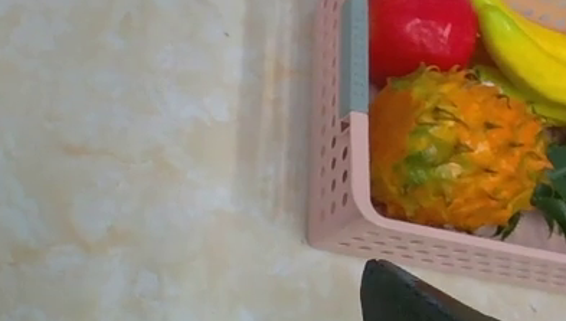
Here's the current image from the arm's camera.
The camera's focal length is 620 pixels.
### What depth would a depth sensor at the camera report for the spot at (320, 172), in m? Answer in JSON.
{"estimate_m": 0.412}

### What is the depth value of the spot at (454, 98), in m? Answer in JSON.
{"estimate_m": 0.371}

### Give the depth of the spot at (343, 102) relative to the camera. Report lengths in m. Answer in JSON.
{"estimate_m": 0.366}

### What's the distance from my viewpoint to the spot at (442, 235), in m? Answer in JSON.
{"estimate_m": 0.354}

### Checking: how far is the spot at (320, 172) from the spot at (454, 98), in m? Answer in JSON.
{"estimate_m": 0.092}

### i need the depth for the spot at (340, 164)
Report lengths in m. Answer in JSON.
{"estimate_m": 0.381}

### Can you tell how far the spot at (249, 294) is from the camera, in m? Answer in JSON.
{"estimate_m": 0.379}

